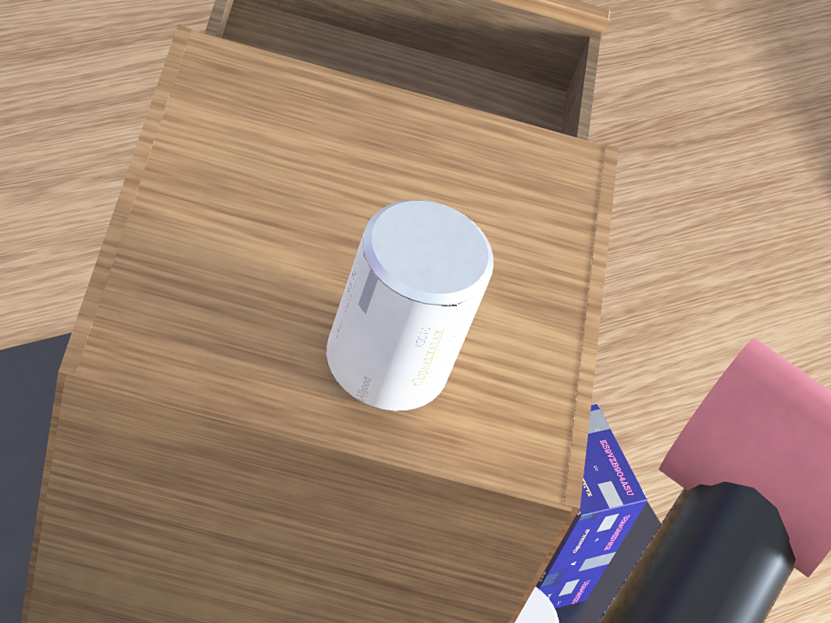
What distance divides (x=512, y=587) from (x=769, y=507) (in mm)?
276

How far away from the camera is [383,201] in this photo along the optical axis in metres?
1.191

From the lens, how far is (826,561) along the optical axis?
8.545ft

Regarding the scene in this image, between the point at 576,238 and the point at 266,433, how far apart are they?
26.7 cm

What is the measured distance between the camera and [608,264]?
2852mm

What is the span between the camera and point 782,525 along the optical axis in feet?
2.981

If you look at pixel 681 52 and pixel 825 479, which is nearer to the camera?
pixel 825 479

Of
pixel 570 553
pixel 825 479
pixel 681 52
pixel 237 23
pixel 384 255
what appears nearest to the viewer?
pixel 825 479

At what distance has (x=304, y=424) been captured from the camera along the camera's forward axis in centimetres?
107.1

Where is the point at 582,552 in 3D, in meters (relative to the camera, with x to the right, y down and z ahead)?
(0.132, 0.190, 1.482)

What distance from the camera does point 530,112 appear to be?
54.87 inches

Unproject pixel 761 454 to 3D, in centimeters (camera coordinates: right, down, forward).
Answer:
(16.7, 6.9, 90.5)

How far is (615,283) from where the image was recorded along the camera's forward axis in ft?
9.289

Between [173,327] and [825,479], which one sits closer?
[825,479]

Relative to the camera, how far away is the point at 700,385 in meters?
2.747

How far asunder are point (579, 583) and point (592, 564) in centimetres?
3.0

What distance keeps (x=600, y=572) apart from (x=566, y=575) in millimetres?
36
